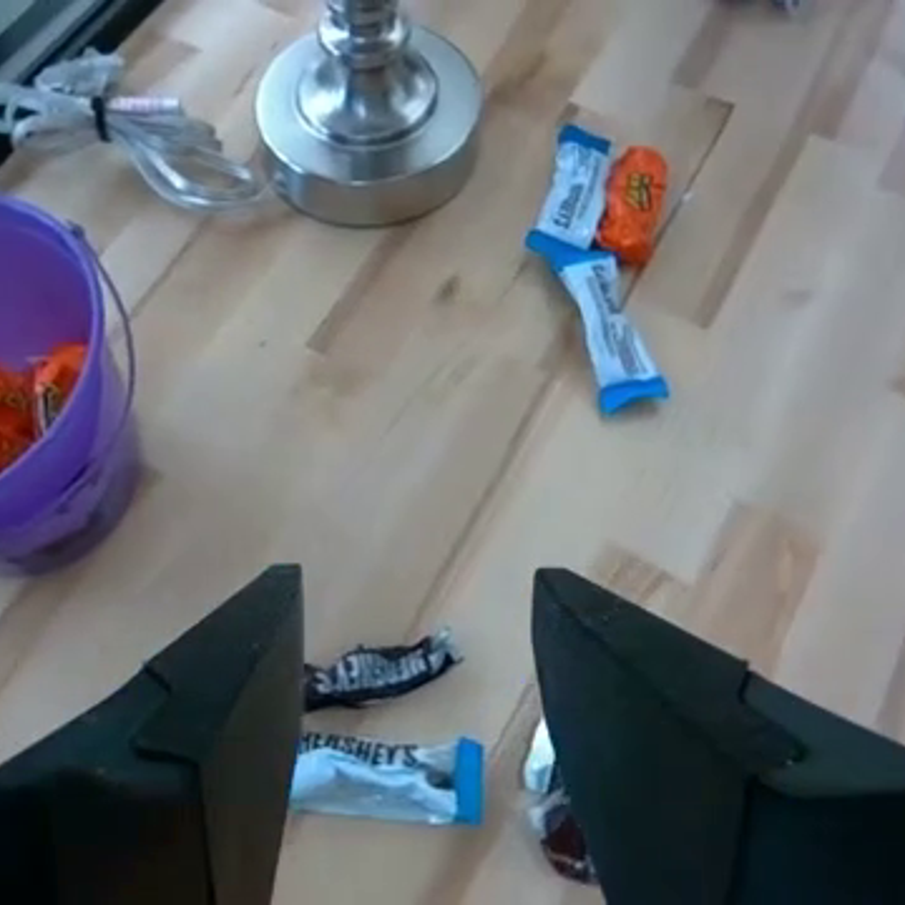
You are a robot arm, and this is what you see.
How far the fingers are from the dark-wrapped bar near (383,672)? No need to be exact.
24 centimeters

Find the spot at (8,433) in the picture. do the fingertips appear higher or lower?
lower

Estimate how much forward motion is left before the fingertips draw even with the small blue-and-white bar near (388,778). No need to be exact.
16 centimeters

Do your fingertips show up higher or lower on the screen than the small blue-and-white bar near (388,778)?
higher

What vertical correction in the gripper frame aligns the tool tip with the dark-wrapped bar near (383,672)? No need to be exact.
down: 14 centimeters

